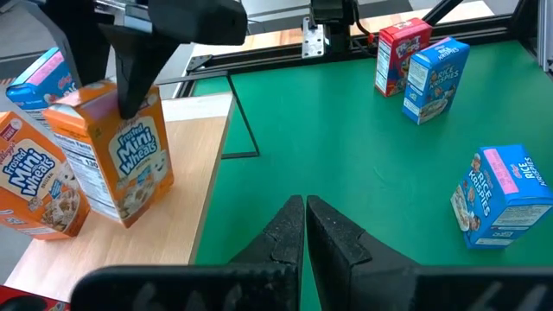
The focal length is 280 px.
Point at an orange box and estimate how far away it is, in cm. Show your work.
Pixel: (45, 207)
Opposite edges: (44, 136), (44, 238)
Span in the image = 238 - 136 = 102 px
Actual span ≈ 10.6 cm
Depth = focal length * actual span / span in the image = 280 * 10.6 / 102 = 29.1 cm
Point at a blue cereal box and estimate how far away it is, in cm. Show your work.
Pixel: (502, 199)
Opposite edges: (473, 158), (519, 236)
Span in the image = sqrt((519 - 473)^2 + (236 - 158)^2) = 91 px
Actual span ≈ 9.5 cm
Depth = focal length * actual span / span in the image = 280 * 9.5 / 91 = 29.2 cm
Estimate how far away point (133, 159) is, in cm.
24.3
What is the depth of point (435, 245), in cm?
36.1
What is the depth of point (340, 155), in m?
0.480
